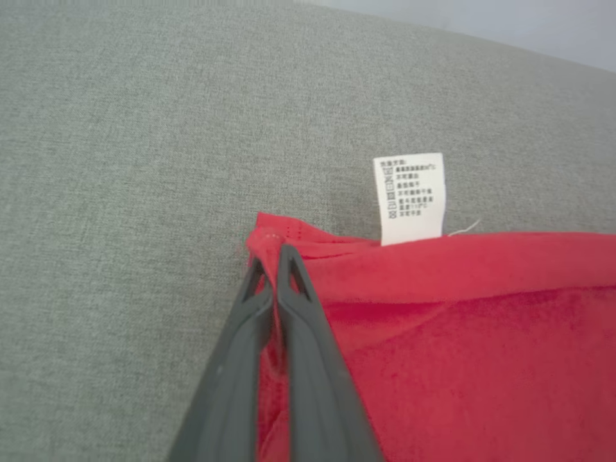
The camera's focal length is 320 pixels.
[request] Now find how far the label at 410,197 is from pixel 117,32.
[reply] 0.204 metres
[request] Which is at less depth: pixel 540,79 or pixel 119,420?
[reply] Pixel 119,420
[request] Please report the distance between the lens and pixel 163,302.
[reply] 0.120 metres
